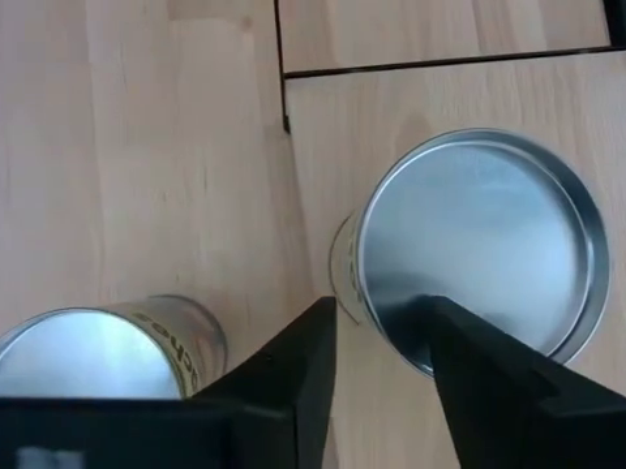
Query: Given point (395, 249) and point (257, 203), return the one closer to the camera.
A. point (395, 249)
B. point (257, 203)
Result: A
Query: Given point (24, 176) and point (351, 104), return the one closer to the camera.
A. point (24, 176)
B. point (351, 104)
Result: B
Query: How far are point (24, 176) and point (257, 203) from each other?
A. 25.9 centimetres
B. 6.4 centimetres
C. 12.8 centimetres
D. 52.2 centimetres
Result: C
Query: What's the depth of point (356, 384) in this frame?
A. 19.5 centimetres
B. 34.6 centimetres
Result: A
